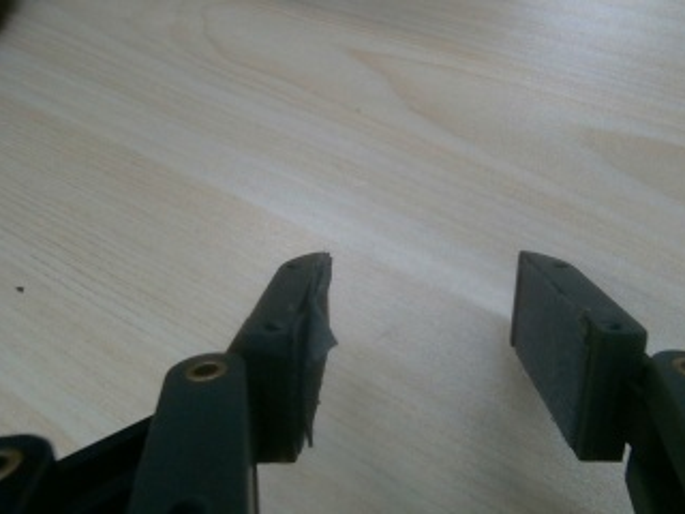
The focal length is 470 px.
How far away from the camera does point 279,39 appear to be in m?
0.181

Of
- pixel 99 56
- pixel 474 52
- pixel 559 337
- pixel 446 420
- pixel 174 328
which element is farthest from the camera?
pixel 99 56

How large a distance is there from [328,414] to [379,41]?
131 mm

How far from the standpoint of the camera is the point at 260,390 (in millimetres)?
72

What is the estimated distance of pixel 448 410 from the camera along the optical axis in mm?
115

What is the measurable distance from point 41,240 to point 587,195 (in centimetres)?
17.5

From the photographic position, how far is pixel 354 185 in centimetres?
14.8

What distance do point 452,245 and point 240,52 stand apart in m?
0.114

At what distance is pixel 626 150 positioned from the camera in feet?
0.442

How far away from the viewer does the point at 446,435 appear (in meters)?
0.113

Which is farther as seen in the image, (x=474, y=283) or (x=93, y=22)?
(x=93, y=22)

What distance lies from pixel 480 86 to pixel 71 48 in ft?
0.552

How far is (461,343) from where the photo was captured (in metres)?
0.122

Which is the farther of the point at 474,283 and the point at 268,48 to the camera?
the point at 268,48

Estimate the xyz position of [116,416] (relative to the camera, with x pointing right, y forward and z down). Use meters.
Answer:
(-0.062, 0.132, 0.044)

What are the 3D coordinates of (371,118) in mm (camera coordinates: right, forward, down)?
(10, 157, -47)

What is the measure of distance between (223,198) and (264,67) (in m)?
0.056

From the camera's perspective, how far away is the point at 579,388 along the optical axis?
69 millimetres

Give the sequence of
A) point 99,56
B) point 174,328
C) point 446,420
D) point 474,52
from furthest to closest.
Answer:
point 99,56 → point 474,52 → point 174,328 → point 446,420

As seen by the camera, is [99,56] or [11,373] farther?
[99,56]

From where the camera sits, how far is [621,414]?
0.067 meters

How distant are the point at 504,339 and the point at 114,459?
0.092 m

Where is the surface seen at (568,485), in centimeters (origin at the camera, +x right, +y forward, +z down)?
(5.2, 10.3, 5.3)
